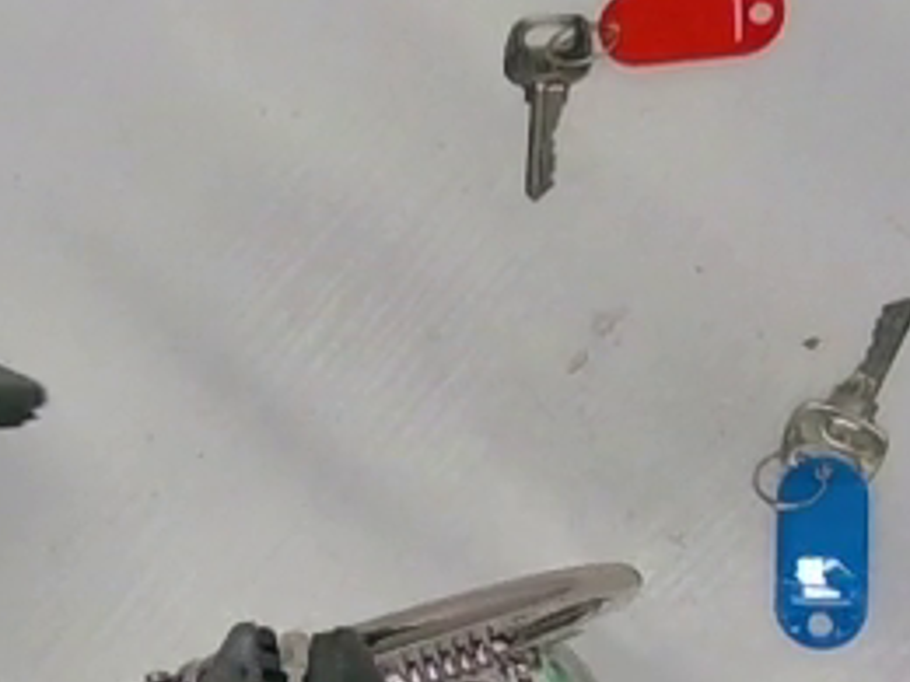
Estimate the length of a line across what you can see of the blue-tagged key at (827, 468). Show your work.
Real size ≈ 2.6 cm
Edge pixels: (767, 459), (870, 476)
Size in pixels = √((870 − 767)² + (476 − 459)²) = 104 px
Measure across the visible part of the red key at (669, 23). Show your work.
Real size ≈ 5.0 cm
Edge pixels: (599, 33), (787, 7)
Size in pixels = √((787 − 599)² + (33 − 7)²) = 190 px
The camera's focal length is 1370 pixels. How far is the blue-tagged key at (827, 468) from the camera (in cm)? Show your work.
Depth = focal length × real size / size in pixels = 1370 × 2.6 / 104 = 34.2 cm
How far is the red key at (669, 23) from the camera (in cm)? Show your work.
Depth = focal length × real size / size in pixels = 1370 × 5.0 / 190 = 36.1 cm
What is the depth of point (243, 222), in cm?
40.9
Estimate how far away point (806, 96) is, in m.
0.36
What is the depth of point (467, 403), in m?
0.38
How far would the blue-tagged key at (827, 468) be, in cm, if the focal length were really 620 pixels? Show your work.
Depth = focal length × real size / size in pixels = 620 × 2.6 / 104 = 15.5 cm
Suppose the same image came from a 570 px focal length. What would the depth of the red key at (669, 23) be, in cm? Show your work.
Depth = focal length × real size / size in pixels = 570 × 5.0 / 190 = 15.0 cm
